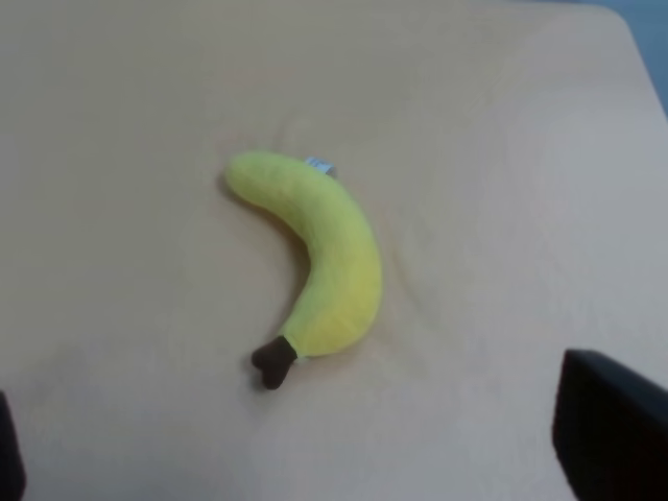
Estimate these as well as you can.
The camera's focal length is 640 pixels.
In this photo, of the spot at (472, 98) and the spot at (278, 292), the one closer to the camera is the spot at (278, 292).
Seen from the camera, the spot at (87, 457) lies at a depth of 36.2 centimeters.
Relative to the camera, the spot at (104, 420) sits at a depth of 37.5 centimeters.
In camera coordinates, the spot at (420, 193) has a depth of 47.8 centimeters.
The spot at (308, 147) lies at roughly 49.9 centimeters from the camera.
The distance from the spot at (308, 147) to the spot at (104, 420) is 24.7 centimeters.
